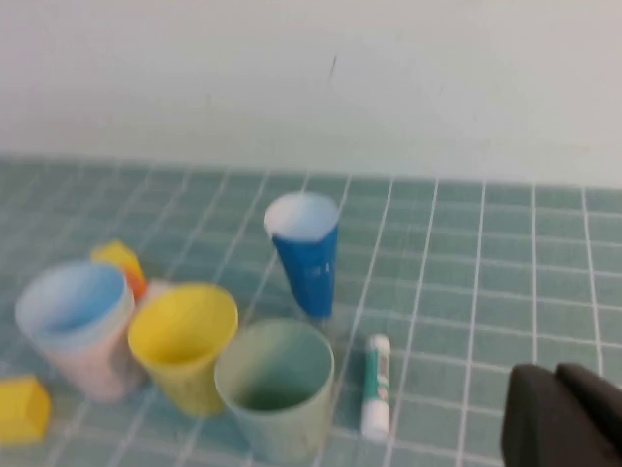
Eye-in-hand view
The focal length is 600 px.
> At which pixel can you see the green cup, and how far away, in inches? Format: JSON
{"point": [275, 387], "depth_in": 17}
> How far is the spot at pixel (567, 150) from me, looking through this camera (inches)? Roughly is fine. Format: JSON
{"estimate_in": 23}
> Range to the spot at pixel (587, 346) (inches)? Roughly is fine. Format: JSON
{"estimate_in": 18}
